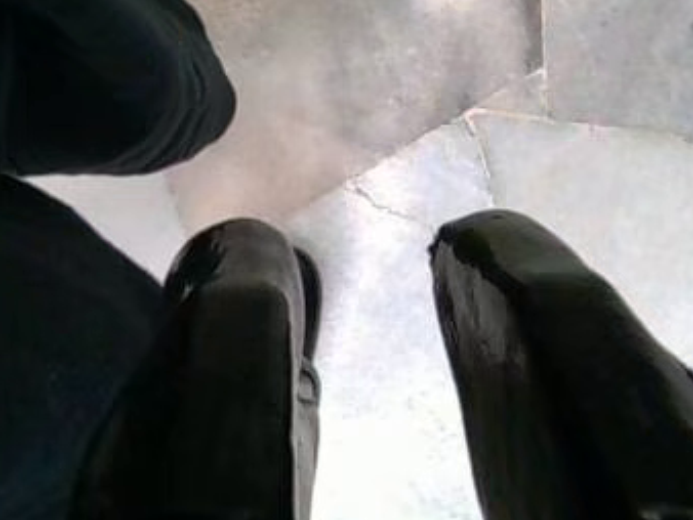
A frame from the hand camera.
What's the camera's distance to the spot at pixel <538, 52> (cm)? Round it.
about 64 cm
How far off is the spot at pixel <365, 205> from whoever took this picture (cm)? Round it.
about 65 cm
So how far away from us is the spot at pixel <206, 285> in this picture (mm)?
about 78 mm
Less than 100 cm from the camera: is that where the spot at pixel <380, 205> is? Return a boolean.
true
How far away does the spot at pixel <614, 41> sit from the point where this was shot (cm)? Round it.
about 64 cm
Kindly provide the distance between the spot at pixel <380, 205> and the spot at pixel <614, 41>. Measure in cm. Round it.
about 22 cm
